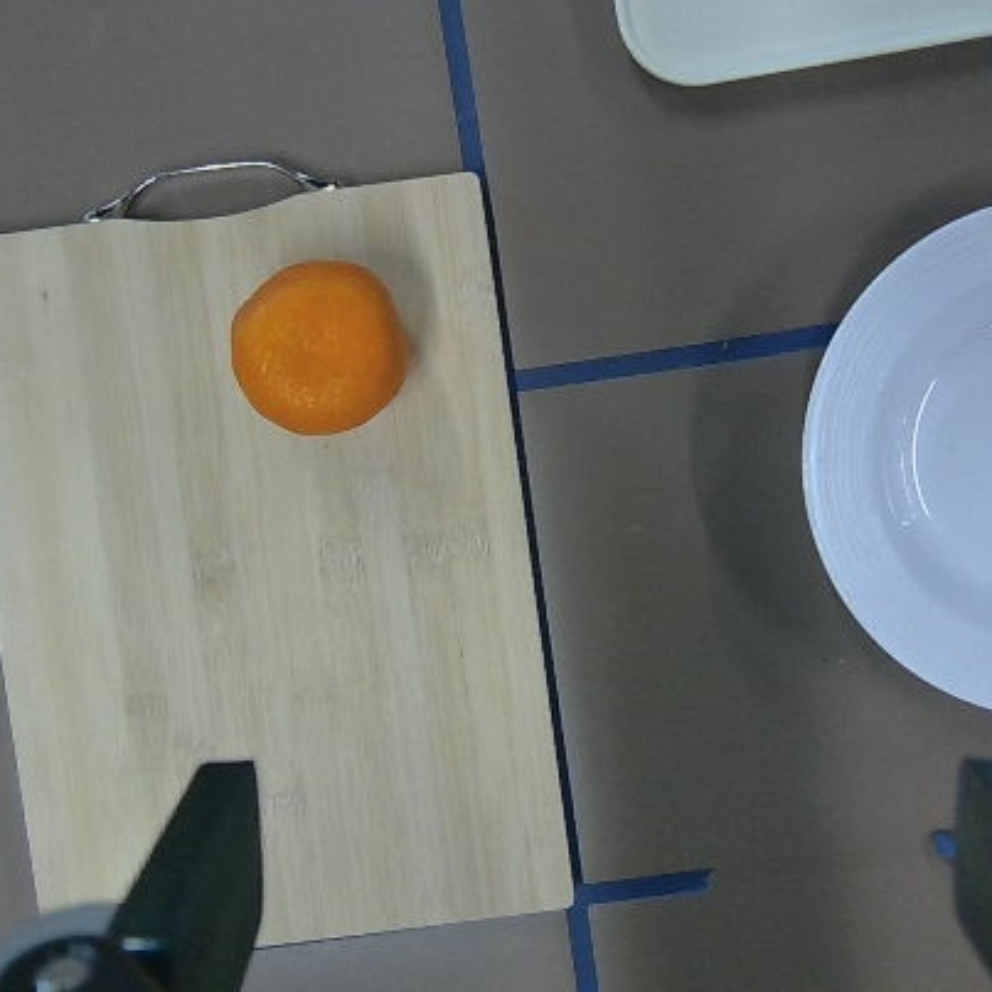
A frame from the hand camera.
For the orange, the width is 6.9 centimeters.
The camera sees the orange at a depth of 44.7 centimeters.
